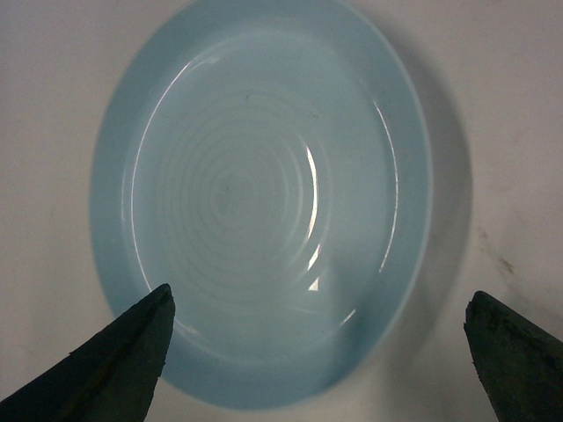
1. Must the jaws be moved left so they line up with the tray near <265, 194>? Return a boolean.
True
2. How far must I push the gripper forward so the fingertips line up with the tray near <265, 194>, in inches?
Estimated 2.9 in.
